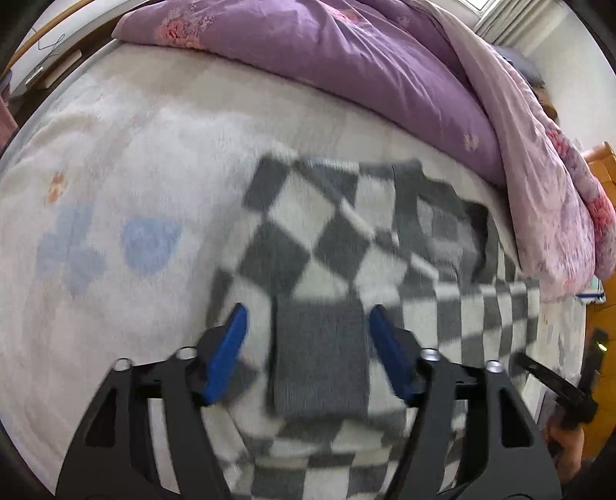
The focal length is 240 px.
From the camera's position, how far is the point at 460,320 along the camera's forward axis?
0.675 feet

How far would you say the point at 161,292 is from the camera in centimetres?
14.5

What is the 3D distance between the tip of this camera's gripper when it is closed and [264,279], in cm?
3.5

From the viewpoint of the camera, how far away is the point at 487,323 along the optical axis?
0.715 feet

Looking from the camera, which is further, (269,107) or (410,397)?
(269,107)

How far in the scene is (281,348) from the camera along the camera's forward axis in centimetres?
14.4

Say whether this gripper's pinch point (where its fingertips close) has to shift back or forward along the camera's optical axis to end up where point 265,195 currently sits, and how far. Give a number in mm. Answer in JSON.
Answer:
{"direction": "forward", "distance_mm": 25}

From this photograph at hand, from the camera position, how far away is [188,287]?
151mm

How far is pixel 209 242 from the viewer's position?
0.164 m

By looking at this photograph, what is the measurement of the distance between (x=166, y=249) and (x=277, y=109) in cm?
17.9

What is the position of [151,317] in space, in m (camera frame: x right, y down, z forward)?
(-0.108, 0.047, 0.138)

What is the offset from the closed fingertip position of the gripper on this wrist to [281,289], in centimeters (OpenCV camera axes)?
(-1.5, -0.9, 2.4)

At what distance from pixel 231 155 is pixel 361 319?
0.567ft

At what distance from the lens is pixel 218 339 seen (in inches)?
3.31

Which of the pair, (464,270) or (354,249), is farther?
(464,270)

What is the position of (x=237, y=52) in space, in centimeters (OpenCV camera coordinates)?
(-8.5, -25.3, 21.3)

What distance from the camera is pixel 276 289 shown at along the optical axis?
153 mm

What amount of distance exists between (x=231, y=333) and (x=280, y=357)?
6.4 cm

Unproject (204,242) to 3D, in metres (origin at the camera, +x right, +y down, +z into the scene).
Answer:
(-0.073, -0.006, 0.163)

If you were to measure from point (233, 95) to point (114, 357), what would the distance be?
0.274 meters

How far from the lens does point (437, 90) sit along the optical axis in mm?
217

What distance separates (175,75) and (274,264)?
274mm

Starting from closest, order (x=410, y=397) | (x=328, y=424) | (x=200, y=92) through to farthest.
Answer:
(x=410, y=397) → (x=328, y=424) → (x=200, y=92)

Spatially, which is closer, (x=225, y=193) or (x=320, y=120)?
(x=225, y=193)

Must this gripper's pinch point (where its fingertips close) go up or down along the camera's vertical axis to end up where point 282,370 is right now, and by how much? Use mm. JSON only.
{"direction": "down", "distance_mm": 43}

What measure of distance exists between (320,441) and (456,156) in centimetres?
38.0

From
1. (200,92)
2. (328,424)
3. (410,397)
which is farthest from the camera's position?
(200,92)
